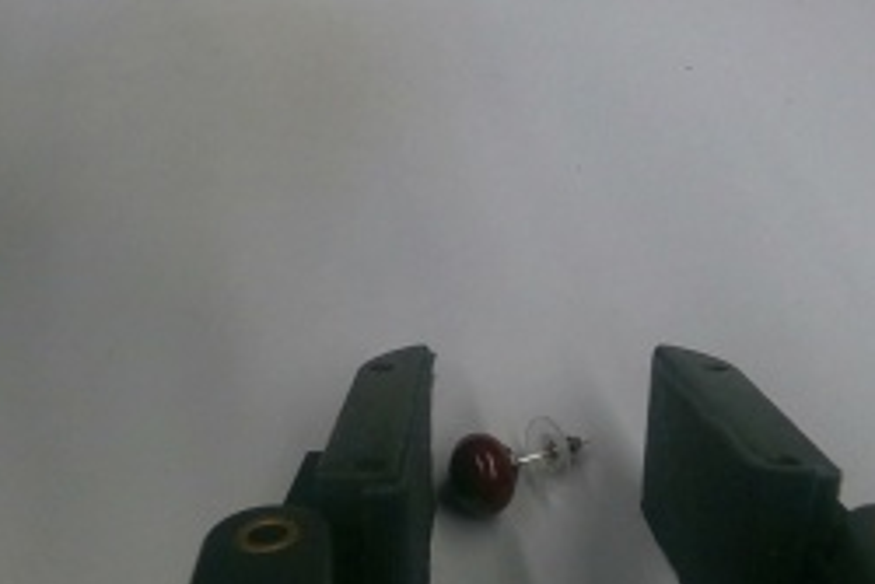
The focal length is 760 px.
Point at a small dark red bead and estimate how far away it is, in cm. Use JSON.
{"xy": [481, 463], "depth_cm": 10.5}
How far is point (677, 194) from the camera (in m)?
0.14
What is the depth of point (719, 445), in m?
0.07
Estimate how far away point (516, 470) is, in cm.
10.7
